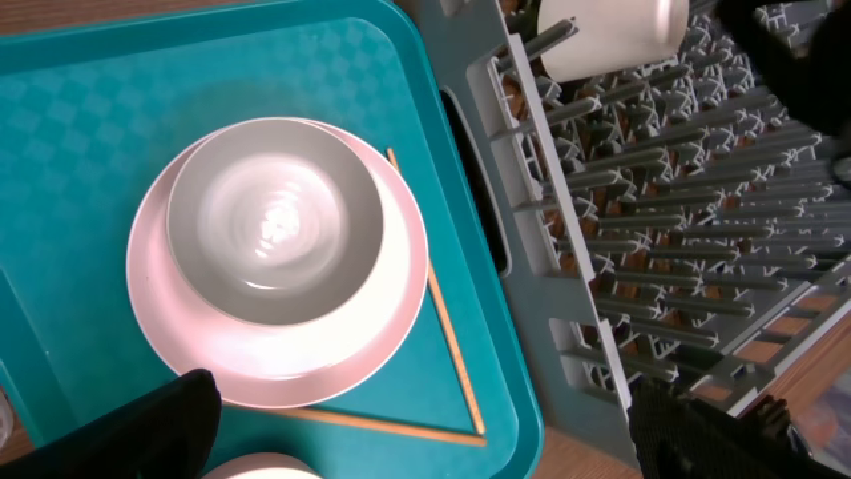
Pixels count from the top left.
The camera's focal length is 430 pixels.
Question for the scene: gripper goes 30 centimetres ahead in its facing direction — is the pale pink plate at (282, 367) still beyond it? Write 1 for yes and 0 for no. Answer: 0
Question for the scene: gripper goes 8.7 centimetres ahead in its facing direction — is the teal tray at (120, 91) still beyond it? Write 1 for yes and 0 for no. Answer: 1
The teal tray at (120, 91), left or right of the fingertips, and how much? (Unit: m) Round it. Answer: 0.18 metres to the left
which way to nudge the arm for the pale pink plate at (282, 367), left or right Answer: left
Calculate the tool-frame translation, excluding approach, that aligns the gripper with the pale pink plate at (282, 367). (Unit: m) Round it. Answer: 0.10 metres to the left / 0.13 metres down
